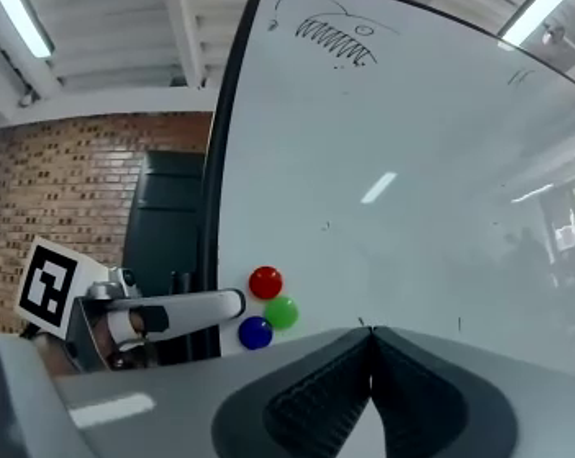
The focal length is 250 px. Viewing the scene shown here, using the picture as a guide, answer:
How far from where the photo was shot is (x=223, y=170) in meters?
0.259

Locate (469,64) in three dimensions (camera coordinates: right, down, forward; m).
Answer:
(0.301, -0.301, 0.302)

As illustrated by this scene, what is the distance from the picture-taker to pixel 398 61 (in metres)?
0.303

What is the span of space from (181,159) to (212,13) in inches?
44.66

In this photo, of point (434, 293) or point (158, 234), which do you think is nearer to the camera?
point (434, 293)

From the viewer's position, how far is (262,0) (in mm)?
327

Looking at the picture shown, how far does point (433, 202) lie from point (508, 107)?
0.286m

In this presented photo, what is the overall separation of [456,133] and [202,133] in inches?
65.81

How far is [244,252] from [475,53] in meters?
0.529

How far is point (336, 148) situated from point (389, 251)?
129 millimetres

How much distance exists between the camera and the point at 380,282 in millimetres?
231

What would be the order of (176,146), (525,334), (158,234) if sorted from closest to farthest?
(525,334) < (158,234) < (176,146)

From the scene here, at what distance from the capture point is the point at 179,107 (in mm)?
1704

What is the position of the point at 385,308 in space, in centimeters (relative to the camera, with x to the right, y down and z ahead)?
(9.1, 8.0, 22.5)

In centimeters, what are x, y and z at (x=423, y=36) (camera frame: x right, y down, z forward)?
(21.3, -34.7, 31.7)

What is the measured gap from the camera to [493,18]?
0.917 metres

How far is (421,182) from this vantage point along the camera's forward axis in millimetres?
250

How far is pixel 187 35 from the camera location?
4.353ft

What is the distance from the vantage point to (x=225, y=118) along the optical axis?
27.5cm

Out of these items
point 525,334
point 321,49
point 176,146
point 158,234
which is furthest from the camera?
point 176,146

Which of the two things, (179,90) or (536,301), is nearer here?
(536,301)

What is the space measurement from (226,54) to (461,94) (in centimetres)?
184.9

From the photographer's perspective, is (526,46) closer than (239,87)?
No
